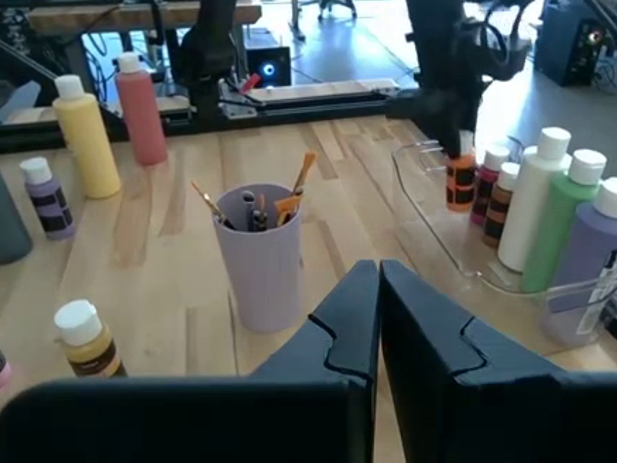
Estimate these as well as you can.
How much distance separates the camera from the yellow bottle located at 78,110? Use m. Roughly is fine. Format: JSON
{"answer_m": 0.56}
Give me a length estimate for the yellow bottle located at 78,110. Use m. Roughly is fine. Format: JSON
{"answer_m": 0.17}
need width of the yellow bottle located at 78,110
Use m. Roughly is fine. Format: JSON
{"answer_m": 0.05}
